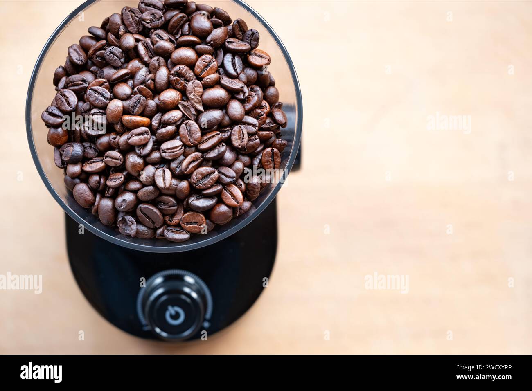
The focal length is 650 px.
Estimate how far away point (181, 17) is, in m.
0.305
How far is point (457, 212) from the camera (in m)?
0.421
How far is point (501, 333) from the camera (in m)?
0.425
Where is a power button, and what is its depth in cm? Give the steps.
Position in the image: (174, 306)
Edge pixels: (146, 284), (201, 327)
Span in pixels = √((201 − 146)² + (327 − 284)²) = 70 px
Actual span ≈ 3.7 cm
Depth = focal length × actual span ÷ span in pixels = 650 × 3.7 ÷ 70 = 34.4 cm
